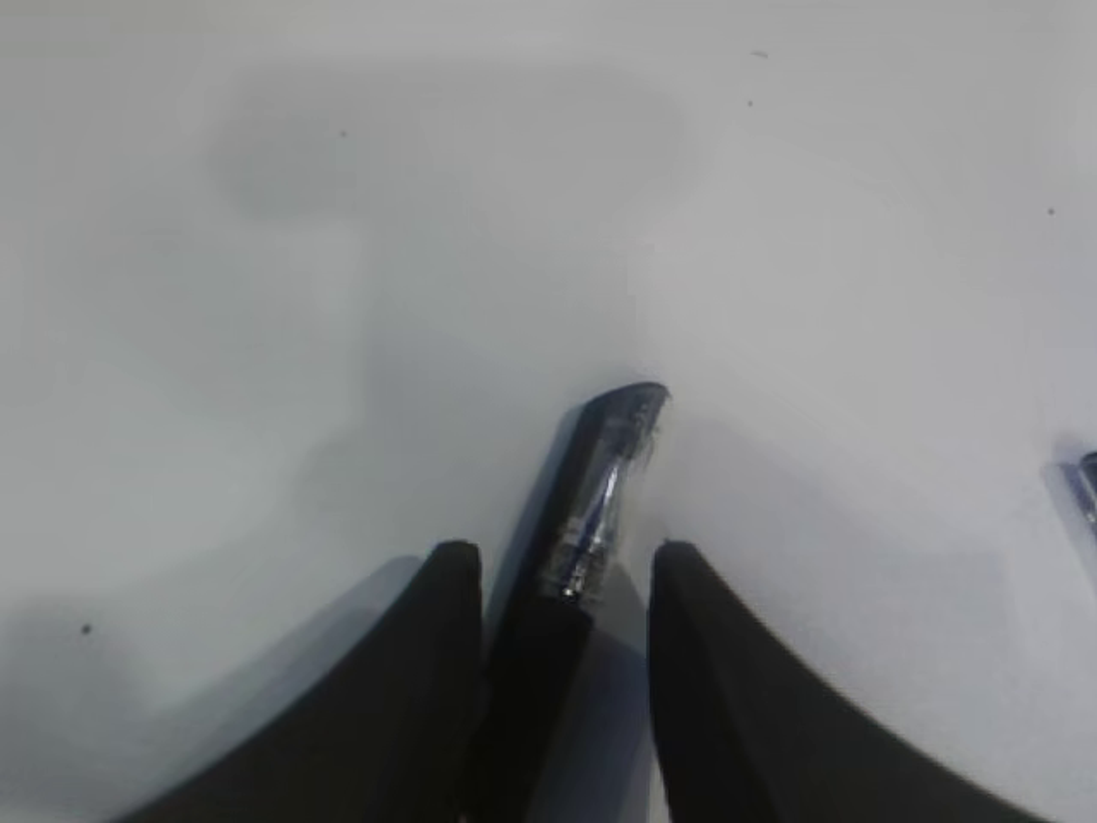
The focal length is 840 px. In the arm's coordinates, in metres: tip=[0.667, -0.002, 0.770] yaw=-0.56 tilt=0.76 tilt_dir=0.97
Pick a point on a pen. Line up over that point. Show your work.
Pen: pixel (602, 480)
Going straight down, the gripper lands at: (565, 604)
Gap right in the picture: about 0.006 m
Gap up in the picture: about 0.019 m
Picture right, in the arm's axes = (cos(yaw), sin(yaw)) = (cos(-0.56), sin(-0.56)) = (0.847, -0.531)
Picture up, in the arm's axes = (-sin(yaw), cos(yaw)) = (0.531, 0.847)
Move = gap right * picture right + gap up * picture up = 0.006 * (0.847, -0.531) + 0.019 * (0.531, 0.847) = (0.015, 0.013) m
Target = tip + move = (0.667, -0.002) + (0.015, 0.013) = (0.682, 0.011) m
Distance to move = sqrt(0.015^2 + 0.013^2) = 0.01985 m
Lined up already (within 0.02 m)? 0.01985 < 0.02, so yes
